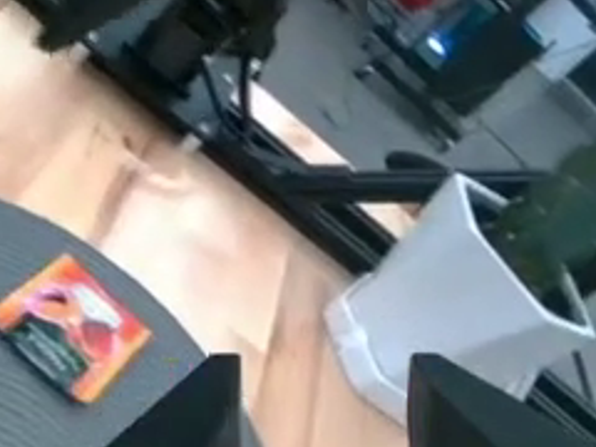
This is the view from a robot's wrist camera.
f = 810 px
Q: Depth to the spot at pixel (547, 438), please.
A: The depth is 3.1 inches.
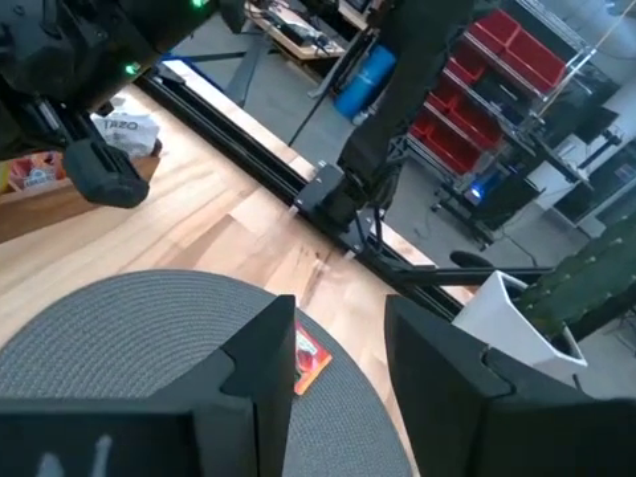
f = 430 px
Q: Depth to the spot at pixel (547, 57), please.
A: The depth is 148.8 inches.
